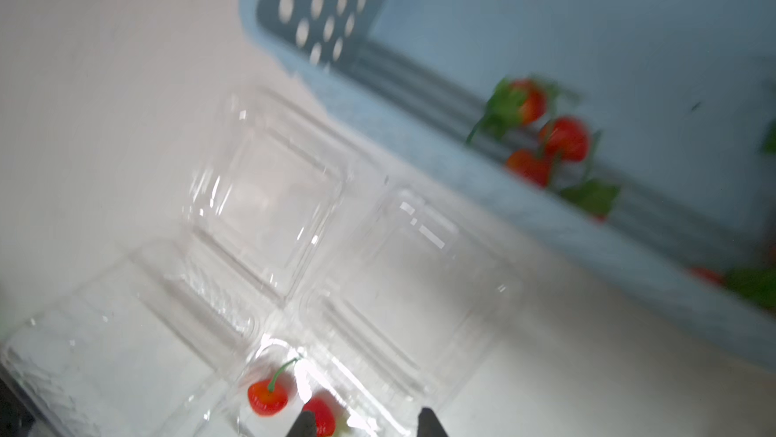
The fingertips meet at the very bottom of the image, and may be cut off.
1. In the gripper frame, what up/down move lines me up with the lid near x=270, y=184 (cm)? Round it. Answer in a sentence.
The up/down move of the end effector in its own frame that lines it up with the lid near x=270, y=184 is 4 cm up.
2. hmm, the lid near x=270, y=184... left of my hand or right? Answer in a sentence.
To grasp the lid near x=270, y=184, the jaws have to slide left.
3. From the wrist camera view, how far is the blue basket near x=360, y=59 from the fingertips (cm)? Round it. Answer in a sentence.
The blue basket near x=360, y=59 lies roughly 20 cm from the fingertips.
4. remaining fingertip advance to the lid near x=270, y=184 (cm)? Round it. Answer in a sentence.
Only counting the approach direction, the lid near x=270, y=184 is forward of the fingertip plane by 15 cm.
